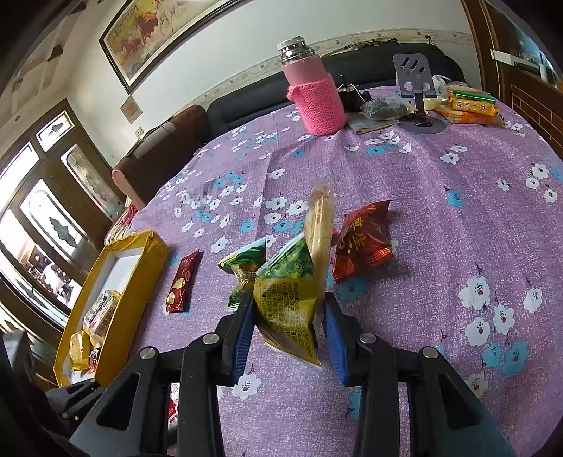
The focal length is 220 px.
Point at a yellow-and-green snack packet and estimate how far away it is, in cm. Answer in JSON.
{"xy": [284, 286], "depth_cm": 10.3}
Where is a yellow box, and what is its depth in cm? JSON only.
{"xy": [127, 267], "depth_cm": 32.4}
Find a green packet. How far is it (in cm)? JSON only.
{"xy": [241, 264], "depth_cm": 17.2}
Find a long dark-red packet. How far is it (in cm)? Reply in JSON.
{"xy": [178, 297], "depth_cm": 21.0}
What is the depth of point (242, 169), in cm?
34.8
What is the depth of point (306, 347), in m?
0.101
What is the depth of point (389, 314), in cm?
13.0
